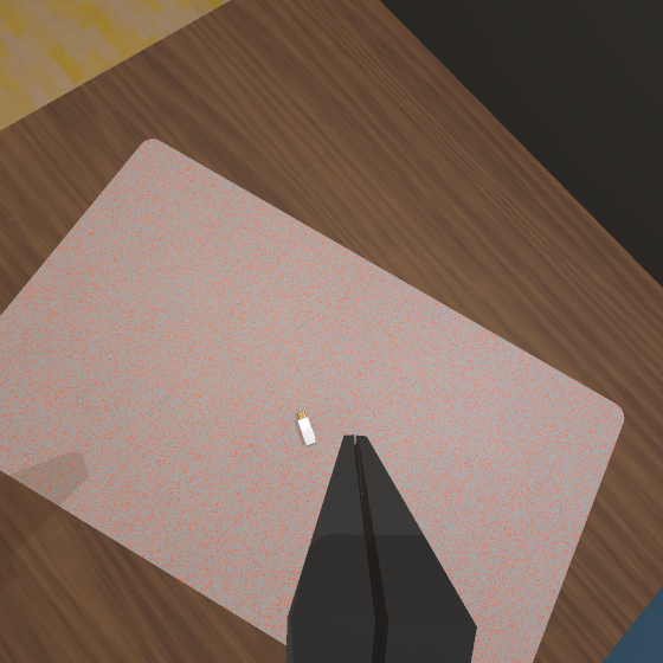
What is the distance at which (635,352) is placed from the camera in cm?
49.8

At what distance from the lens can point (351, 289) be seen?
0.48 metres

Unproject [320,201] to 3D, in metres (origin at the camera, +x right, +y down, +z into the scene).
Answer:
(-0.014, -0.159, 0.503)

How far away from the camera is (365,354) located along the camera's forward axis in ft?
1.53

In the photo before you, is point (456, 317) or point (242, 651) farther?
point (456, 317)

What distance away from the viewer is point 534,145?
1.966ft

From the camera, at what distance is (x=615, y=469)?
466 mm

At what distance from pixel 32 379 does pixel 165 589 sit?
0.25 m

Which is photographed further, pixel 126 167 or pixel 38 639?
pixel 126 167

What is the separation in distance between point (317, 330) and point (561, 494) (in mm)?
325

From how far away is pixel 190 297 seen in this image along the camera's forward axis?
463mm

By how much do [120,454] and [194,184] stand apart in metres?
0.32

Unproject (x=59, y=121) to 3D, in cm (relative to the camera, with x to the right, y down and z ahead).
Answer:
(-32.7, -25.3, 49.5)

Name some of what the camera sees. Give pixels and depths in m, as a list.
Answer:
- plug (306, 429): 0.437 m

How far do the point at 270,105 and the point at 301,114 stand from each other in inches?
1.59

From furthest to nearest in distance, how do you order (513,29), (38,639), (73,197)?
1. (513,29)
2. (73,197)
3. (38,639)

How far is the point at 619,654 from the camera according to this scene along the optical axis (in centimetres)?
55.7

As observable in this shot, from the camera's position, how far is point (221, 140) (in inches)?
20.03
